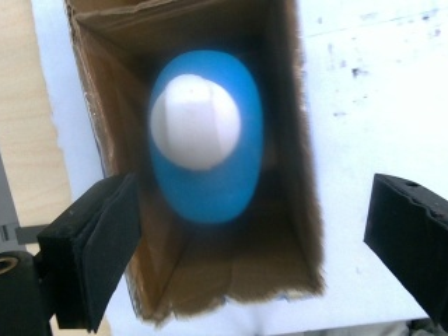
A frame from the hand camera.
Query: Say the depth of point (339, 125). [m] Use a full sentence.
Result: The camera sees point (339, 125) at a depth of 0.290 meters.
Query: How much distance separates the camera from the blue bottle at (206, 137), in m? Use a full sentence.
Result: The blue bottle at (206, 137) appears at a camera distance of 0.105 meters.
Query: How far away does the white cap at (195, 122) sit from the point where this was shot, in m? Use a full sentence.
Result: Looking through the camera, the white cap at (195, 122) is about 0.102 meters away.
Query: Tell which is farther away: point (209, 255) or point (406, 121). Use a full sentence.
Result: Comparing point (406, 121) and point (209, 255), the more distant object is point (406, 121).
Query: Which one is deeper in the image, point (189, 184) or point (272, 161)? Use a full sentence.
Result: Depth comparison of point (272, 161) and point (189, 184): the farther is point (272, 161).
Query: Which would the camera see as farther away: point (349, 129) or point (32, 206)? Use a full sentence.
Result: Of the pair point (349, 129) and point (32, 206), the one farther out is point (32, 206).
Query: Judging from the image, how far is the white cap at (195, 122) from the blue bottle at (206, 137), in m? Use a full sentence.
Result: The white cap at (195, 122) and the blue bottle at (206, 137) are 0.007 meters apart.
